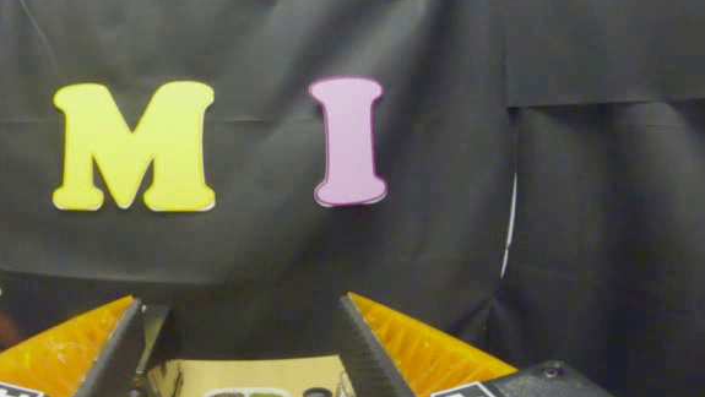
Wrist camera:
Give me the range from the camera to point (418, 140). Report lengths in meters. About 0.885 m.
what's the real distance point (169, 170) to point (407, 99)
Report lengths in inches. About 21.4 in.
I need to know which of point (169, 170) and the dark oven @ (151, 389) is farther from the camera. Point (169, 170).
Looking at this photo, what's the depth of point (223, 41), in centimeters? About 73.9 cm.
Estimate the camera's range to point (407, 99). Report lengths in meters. About 0.852 m.
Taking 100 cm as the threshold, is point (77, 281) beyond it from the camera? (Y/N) N.
